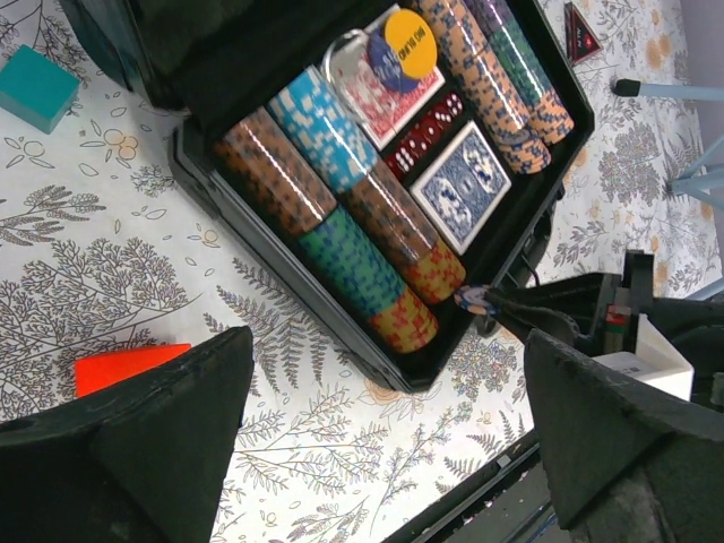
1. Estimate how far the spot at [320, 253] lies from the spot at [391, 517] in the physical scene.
~8.2 inches
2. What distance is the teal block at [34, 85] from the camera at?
~9.0 inches
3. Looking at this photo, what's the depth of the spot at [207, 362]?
~4.5 inches
